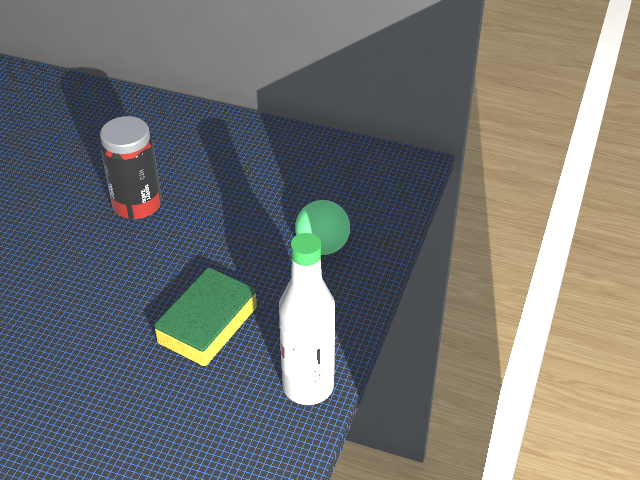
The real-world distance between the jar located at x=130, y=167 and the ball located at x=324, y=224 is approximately 0.26 m.
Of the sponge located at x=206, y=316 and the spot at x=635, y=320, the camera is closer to the sponge located at x=206, y=316.
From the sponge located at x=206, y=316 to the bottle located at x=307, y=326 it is 0.19 m.
